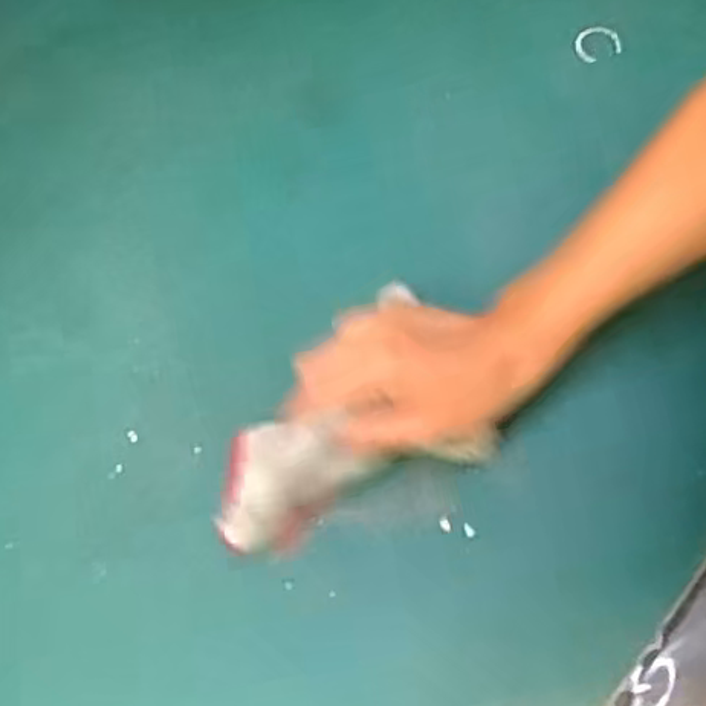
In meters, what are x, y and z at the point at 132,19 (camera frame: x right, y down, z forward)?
(-0.166, -0.252, 0.661)

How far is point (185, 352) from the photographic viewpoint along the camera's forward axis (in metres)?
0.56

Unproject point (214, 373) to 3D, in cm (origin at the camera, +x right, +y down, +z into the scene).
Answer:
(-8.2, 0.9, 55.9)

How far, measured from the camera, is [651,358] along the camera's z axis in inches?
21.53

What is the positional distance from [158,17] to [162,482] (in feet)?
1.14

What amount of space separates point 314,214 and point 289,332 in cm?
7.8

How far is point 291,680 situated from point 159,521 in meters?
0.11

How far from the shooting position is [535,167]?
1.896ft

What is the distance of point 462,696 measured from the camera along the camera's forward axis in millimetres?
483

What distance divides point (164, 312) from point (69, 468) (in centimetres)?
10.3

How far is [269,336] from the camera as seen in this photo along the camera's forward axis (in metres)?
0.56

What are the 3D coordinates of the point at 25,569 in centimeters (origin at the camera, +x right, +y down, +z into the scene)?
(-17.5, 11.1, 52.4)

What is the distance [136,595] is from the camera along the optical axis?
51.1 centimetres

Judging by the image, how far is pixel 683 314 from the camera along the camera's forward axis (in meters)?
0.56

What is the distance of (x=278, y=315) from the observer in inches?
22.47

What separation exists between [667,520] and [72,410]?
33.9 cm

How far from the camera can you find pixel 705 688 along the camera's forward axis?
54.7 cm

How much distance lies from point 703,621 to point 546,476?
133 millimetres
